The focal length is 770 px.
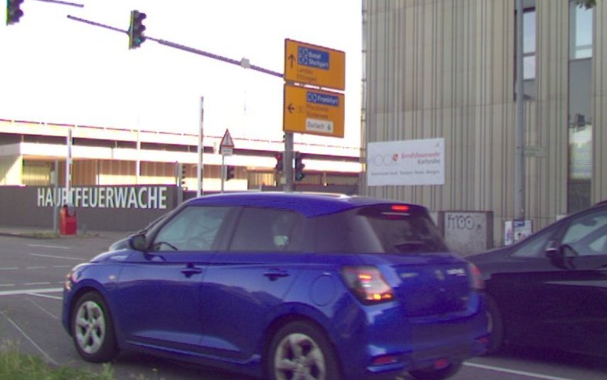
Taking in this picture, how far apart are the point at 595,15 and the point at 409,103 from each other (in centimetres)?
692

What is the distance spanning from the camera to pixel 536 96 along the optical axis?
81.3 ft

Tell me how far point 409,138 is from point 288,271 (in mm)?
23522

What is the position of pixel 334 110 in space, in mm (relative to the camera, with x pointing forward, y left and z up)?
(22960, -938, 2318)

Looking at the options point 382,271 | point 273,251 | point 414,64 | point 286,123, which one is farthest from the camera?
point 414,64

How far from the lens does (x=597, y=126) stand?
922 inches

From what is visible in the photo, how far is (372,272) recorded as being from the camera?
4895 mm

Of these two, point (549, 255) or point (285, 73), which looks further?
point (285, 73)

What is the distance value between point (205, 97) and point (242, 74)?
11667 millimetres

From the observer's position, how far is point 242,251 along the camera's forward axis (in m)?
5.57

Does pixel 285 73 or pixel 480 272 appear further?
pixel 285 73

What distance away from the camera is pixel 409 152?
2806cm

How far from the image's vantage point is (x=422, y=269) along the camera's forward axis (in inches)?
201

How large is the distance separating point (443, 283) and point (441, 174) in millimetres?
22293

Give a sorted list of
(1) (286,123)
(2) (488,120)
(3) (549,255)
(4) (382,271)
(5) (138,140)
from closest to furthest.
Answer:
(4) (382,271), (3) (549,255), (1) (286,123), (2) (488,120), (5) (138,140)

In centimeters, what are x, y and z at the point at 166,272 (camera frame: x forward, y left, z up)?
(602, 106, -62)

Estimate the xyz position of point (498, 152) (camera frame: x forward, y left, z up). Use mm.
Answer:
(25679, -6528, 1245)

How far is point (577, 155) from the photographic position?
78.8ft

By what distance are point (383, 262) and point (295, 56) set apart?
17.5 meters

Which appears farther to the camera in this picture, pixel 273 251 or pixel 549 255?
pixel 549 255

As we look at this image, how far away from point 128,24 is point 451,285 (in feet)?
46.7

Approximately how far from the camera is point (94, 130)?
61.5 meters

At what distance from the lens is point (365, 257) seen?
4930 mm
